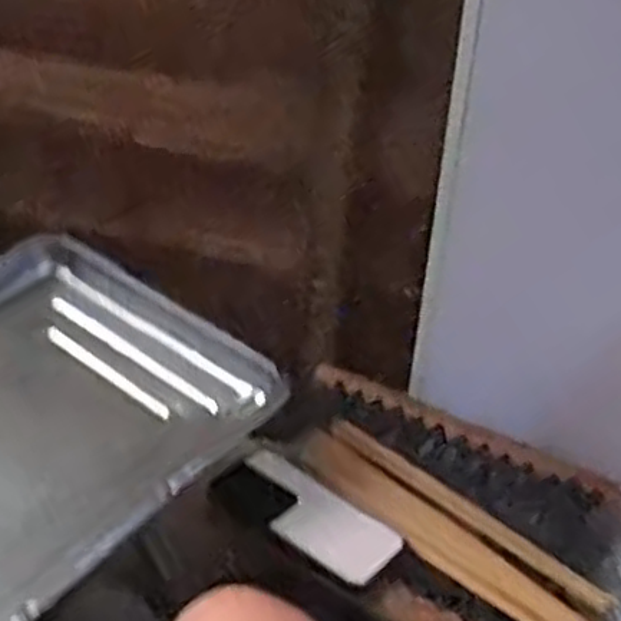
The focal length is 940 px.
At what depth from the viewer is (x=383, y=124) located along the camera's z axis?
920mm

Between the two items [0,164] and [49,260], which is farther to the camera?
[0,164]

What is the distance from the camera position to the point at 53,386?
860 mm

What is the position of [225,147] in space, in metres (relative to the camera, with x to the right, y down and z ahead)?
(-0.091, -0.176, 1.016)

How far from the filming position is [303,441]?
0.88 m

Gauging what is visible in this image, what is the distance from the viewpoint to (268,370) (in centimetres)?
83.2

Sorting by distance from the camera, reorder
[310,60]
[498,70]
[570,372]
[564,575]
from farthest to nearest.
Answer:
[570,372], [498,70], [310,60], [564,575]

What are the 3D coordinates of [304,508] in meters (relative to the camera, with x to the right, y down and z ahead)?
(-0.005, 0.169, 0.805)

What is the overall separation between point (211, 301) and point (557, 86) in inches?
17.65

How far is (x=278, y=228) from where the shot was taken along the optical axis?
1.04 m

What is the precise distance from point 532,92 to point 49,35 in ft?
1.69

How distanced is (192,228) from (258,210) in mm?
87

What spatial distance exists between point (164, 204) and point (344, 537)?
460 mm

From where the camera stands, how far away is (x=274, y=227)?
103.8 cm

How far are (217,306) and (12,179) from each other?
272 millimetres

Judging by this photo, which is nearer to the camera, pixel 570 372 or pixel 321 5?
pixel 321 5

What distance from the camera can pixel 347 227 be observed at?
1.00m

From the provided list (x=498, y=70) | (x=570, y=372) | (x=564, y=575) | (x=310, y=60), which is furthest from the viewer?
(x=570, y=372)

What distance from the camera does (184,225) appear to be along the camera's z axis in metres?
1.07

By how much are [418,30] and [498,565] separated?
1.555 ft

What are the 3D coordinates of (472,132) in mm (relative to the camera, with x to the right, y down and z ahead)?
(188, -207, 1101)

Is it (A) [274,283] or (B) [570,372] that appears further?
(B) [570,372]

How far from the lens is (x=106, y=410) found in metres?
0.83
